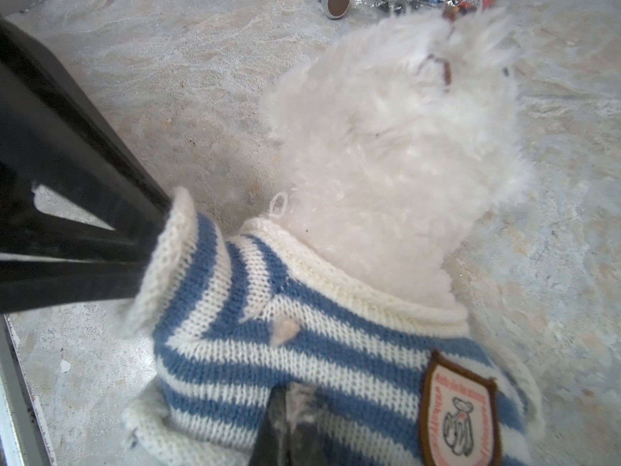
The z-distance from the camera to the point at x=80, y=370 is 6.0 in.
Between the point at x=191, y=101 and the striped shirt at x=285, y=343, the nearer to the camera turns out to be the striped shirt at x=285, y=343.
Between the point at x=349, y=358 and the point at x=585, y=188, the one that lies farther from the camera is the point at x=585, y=188.
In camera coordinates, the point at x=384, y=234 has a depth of 4.3 in.
